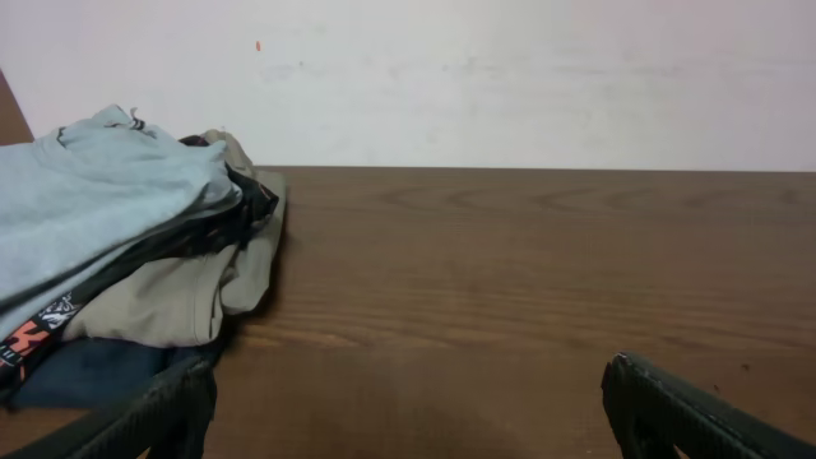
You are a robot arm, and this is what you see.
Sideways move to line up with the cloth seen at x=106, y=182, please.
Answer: Estimate: 21 cm to the left.
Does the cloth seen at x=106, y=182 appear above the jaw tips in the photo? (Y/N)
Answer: Y.
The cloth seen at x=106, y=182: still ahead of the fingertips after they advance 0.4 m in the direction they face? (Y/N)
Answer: N
